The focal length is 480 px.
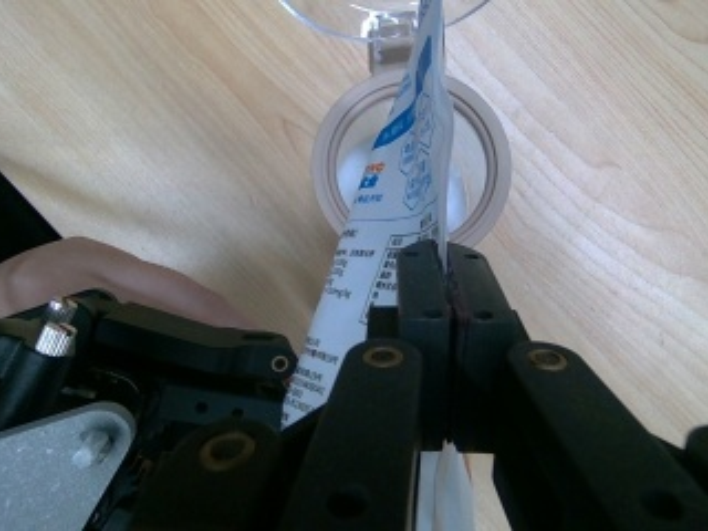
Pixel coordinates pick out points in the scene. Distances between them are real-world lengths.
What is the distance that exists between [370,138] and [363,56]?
0.113 meters

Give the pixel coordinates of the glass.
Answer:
(377, 18)

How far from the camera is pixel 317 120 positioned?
0.282 m

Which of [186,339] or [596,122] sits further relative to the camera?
[596,122]

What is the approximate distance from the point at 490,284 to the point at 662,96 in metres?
0.259

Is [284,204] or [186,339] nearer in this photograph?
[186,339]

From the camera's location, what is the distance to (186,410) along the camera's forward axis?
0.135 meters

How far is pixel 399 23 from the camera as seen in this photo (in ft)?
0.627

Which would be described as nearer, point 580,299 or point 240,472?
point 240,472

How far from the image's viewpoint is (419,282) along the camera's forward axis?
0.312 feet

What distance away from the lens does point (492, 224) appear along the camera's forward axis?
185mm

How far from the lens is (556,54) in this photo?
27.4cm

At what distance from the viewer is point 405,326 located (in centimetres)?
8.2

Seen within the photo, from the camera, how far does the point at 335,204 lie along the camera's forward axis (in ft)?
0.615

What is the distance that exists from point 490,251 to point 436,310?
0.202 metres

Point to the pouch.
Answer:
[399, 209]

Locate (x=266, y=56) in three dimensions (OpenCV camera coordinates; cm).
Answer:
(-5.0, -12.2, 28.4)

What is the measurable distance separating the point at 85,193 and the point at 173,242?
2.27 inches

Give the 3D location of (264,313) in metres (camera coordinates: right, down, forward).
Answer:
(-0.051, 0.027, 0.281)
